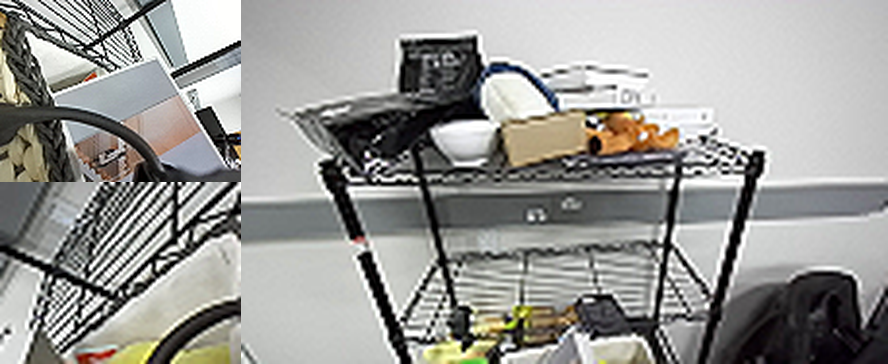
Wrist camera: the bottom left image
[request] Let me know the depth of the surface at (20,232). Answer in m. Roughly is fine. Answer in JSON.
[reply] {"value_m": 0.82}
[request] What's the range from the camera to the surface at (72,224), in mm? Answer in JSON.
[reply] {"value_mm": 817}
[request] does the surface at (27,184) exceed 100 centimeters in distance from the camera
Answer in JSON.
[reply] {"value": false}
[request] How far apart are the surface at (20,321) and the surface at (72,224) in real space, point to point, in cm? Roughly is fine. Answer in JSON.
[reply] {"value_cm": 60}
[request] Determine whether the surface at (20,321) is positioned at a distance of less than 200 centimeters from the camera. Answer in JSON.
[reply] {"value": true}
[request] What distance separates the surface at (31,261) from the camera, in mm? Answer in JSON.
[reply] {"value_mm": 815}
